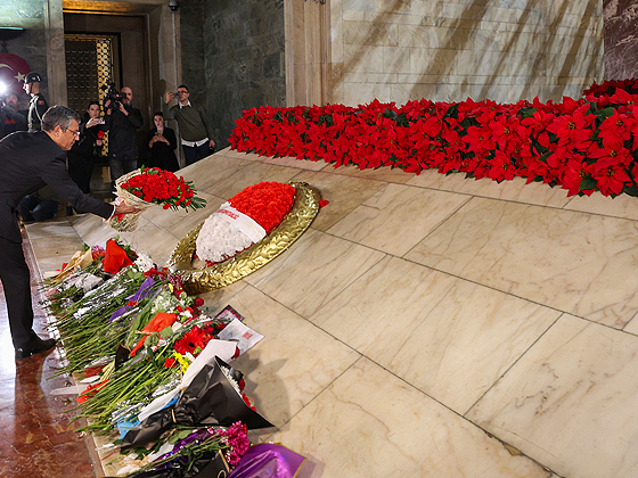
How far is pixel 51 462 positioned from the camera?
2.63 m

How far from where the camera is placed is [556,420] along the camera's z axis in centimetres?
209

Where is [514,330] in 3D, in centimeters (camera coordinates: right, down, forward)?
(82, 39, 254)

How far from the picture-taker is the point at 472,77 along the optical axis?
9858mm

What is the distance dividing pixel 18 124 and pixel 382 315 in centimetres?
807

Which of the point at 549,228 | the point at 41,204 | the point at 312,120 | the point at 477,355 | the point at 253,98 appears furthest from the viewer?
the point at 253,98

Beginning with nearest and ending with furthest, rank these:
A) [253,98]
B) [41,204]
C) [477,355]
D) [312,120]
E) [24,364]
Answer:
1. [477,355]
2. [24,364]
3. [312,120]
4. [41,204]
5. [253,98]

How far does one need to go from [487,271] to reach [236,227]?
1.86m

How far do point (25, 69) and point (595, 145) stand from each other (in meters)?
9.84

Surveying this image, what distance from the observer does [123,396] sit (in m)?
2.73

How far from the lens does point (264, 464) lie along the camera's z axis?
2107 millimetres

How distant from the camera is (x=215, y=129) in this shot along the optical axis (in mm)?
12264

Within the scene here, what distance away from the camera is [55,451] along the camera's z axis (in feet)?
8.94

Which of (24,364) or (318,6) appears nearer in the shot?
(24,364)

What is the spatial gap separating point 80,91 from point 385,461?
44.2ft

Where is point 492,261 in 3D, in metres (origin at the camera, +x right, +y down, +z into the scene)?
(0.87, 0.11, 3.02)

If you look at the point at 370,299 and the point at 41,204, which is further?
the point at 41,204

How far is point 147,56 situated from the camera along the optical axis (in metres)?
12.7

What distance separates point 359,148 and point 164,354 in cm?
287

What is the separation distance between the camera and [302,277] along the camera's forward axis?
12.2ft

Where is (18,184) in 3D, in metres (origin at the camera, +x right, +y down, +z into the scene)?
(-1.90, -0.34, 3.72)

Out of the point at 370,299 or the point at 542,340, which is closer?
the point at 542,340

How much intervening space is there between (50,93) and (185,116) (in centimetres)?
302
